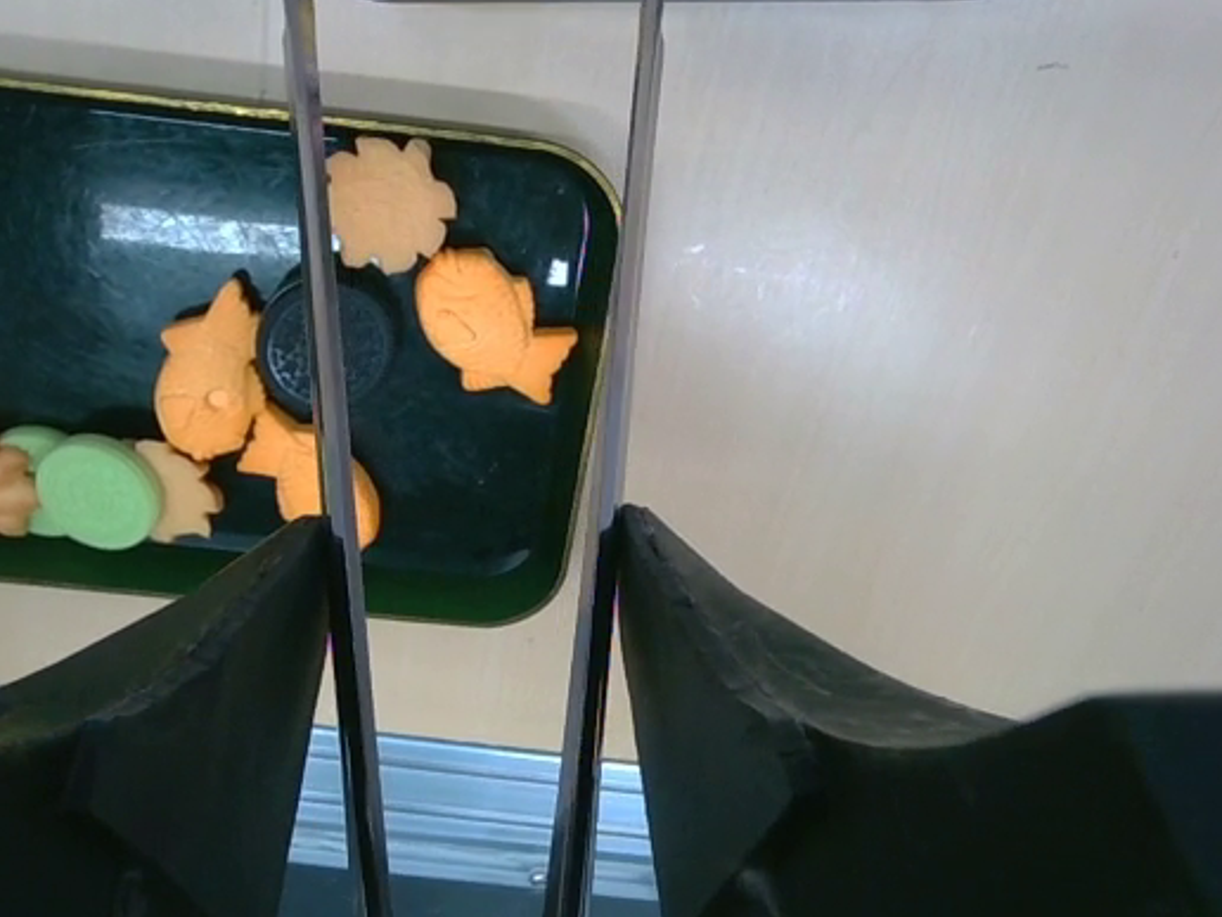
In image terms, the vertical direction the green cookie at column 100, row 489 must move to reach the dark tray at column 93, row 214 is up.
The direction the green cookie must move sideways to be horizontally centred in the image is right.
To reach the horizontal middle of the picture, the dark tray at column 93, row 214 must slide right.
